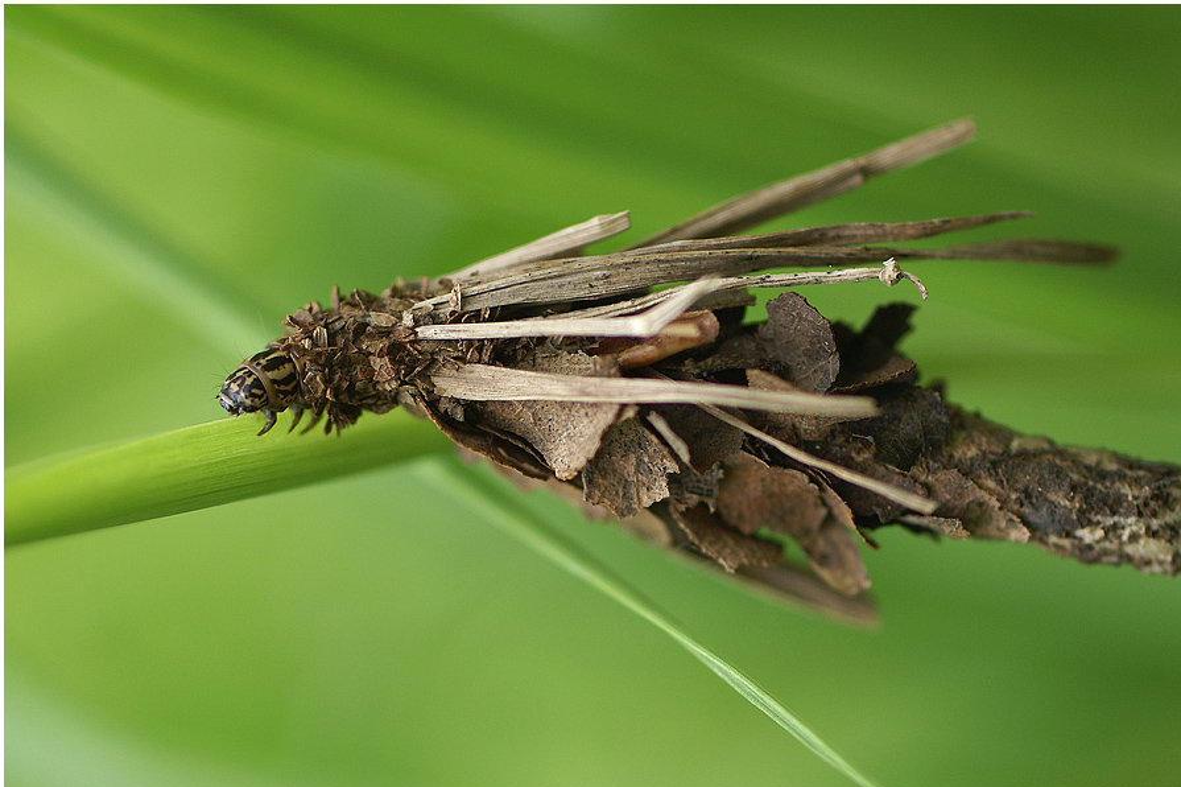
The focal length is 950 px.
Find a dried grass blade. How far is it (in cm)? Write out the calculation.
Location: (647, 320)
Edges: (416, 336), (883, 272)
Size in pixels = √((883 - 416)² + (336 - 272)²) = 471 px
Real size ≈ 1.7 cm
Distance from the camera = focal length · real size / size in pixels = 950 · 1.7 / 471 = 3.4 cm
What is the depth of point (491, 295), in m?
0.037
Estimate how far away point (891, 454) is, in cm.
3.7
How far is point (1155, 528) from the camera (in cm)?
3.7
